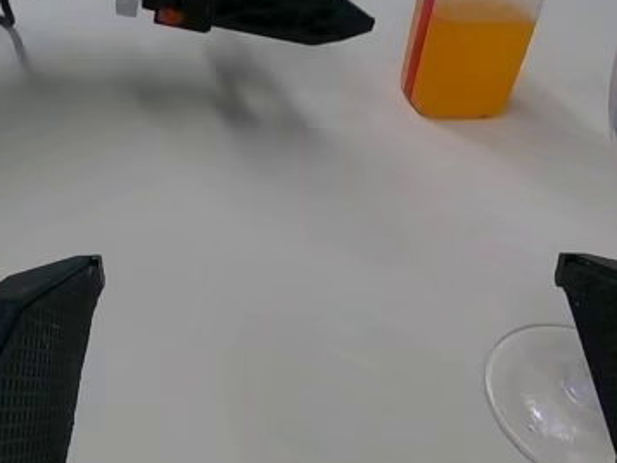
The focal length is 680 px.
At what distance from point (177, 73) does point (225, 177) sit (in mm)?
104

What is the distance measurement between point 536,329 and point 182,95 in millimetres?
231

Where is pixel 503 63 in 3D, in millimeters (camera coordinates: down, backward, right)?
(-93, -378, 107)

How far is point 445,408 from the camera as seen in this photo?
252 millimetres

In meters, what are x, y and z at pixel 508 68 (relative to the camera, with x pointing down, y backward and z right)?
(-0.090, -0.381, 0.111)

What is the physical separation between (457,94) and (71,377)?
1.104 feet

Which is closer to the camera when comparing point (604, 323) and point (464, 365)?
point (604, 323)

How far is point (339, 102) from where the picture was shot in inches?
15.92

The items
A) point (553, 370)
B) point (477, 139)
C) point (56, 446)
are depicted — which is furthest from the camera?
point (477, 139)

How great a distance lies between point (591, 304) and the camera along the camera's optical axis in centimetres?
9.9

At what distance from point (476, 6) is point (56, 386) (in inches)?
12.86

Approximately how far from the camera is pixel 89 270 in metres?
0.10

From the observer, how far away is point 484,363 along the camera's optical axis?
0.883 ft

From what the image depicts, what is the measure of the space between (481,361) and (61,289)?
0.21 metres

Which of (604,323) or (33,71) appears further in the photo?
(33,71)

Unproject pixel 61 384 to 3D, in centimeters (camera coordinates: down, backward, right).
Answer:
(1.9, -8.5, -3.1)

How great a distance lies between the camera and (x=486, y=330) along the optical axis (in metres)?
0.28

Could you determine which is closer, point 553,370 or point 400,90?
point 553,370

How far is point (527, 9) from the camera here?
35.8cm

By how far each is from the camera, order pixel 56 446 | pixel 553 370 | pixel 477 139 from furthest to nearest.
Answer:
1. pixel 477 139
2. pixel 553 370
3. pixel 56 446

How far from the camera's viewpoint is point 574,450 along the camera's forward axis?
238 millimetres

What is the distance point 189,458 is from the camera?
224 millimetres
